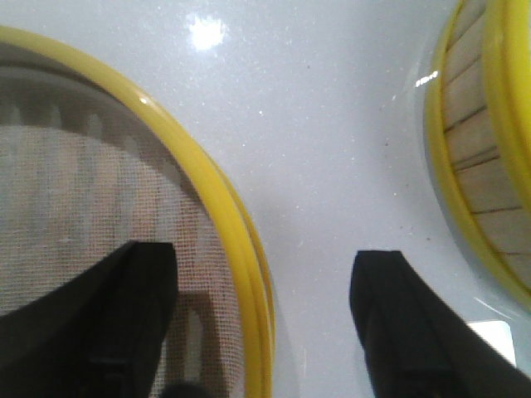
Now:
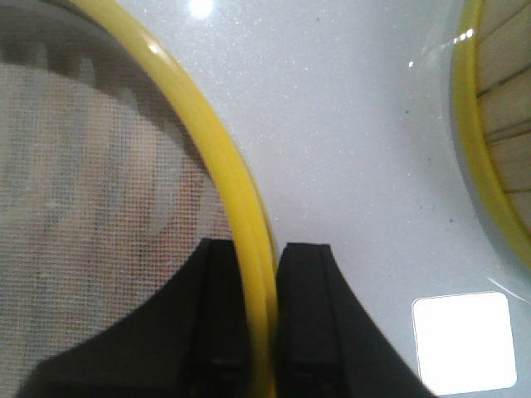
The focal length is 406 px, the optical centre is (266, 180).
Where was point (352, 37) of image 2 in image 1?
[338, 82]
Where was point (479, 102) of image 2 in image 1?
[445, 136]
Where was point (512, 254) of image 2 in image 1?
[483, 268]
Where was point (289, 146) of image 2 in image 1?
[285, 175]
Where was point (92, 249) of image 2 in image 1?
hidden
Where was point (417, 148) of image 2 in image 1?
[397, 175]
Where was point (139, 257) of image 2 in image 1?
hidden
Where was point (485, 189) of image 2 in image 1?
[456, 211]
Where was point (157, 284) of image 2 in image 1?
hidden
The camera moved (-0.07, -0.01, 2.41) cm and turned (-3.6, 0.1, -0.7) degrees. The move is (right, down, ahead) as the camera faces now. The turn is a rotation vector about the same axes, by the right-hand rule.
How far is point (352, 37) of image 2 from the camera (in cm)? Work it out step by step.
Same point in image 1: (338, 82)
Lens distortion: small
With the camera's turn undone = (338, 82) rotated by (3.6, -0.1, 0.7) degrees = (340, 55)
Disparity in y = 55 - 37 = 18 px
Pixels from centre = 55 - 180 = -125 px
Depth = (focal length · move down - pixels from centre · move ahead) / disparity = (406 · (-0.01) - (-125) · 2.41) / 18 = (-4.06 - (-301.25)) / 18 = 297.19 / 18 = 16.5 cm
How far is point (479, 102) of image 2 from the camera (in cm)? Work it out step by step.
Same point in image 1: (445, 136)
Lens distortion: small
With the camera's turn undone = (445, 136) rotated by (3.6, -0.1, 0.7) degrees = (446, 112)
Disparity in x = 446 - 479 = -33 px
Pixels from centre = 446 - 266 = 180 px
Depth = (focal length · move right - pixels from centre · move ahead) / disparity = (406 · (-0.07) - 180 · 2.41) / (-33) = (-28.42 - 433.8) / (-33) = -462.22 / (-33) = 14.0 cm
